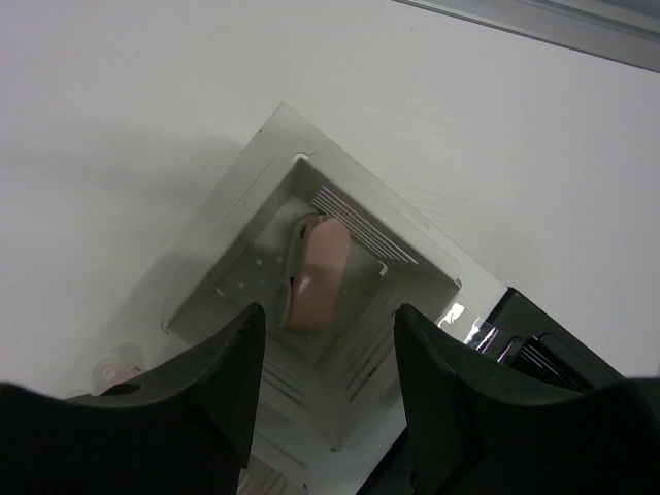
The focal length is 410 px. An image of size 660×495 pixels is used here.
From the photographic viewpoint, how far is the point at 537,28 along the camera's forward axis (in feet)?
0.969

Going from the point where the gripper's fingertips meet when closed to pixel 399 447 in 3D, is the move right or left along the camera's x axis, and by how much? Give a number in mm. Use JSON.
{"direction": "right", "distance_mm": 25}

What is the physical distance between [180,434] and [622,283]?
332 mm

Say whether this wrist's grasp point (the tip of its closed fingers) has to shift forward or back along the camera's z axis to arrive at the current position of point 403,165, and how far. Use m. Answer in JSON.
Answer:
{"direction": "forward", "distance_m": 0.125}

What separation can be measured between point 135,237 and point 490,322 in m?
0.214

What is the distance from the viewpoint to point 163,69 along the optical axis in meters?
0.254

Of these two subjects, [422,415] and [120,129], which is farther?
[120,129]

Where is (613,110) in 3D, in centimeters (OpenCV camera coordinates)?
(20.2, -10.2, 29.2)

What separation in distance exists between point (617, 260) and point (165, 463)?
33.2 cm

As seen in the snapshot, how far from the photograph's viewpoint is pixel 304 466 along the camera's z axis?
0.141 metres

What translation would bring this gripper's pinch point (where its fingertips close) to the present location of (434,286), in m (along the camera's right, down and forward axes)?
(0.042, -0.009, 0.014)

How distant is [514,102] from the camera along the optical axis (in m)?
0.283

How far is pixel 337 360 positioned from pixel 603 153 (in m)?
0.247

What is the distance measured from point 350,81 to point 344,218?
0.428ft

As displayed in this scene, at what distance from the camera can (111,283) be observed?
0.253 m

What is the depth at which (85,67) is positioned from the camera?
0.815 feet

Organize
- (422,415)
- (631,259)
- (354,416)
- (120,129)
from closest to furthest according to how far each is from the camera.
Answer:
(422,415) → (354,416) → (120,129) → (631,259)

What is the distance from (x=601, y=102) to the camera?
29.1 centimetres

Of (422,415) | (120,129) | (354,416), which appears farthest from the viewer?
(120,129)

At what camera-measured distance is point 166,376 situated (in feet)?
0.267

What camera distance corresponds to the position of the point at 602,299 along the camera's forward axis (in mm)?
295

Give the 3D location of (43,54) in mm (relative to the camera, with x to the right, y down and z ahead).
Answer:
(-178, -120, 246)

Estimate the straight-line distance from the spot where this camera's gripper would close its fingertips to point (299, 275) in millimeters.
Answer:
55

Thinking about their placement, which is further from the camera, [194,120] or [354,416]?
[194,120]

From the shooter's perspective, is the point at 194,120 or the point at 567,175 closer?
the point at 194,120

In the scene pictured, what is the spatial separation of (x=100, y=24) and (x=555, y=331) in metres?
0.302

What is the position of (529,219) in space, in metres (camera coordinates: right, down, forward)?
(0.138, -0.022, 0.286)
